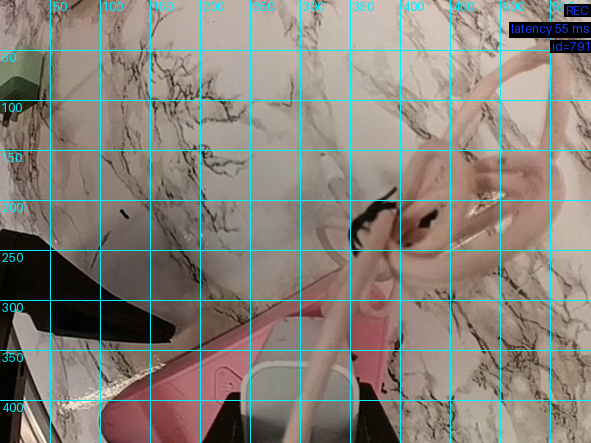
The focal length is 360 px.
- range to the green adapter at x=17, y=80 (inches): 7.5
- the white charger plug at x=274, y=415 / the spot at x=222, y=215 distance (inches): 4.3
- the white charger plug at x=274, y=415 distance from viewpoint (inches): 2.9
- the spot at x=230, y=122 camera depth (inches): 6.7
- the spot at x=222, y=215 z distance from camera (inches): 6.6
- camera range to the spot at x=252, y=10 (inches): 6.8
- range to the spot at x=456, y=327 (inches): 5.5
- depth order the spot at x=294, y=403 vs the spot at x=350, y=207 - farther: spot at x=350, y=207
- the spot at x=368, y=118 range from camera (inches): 6.1
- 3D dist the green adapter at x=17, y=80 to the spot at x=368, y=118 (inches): 9.6
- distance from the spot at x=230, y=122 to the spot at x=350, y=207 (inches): 2.9
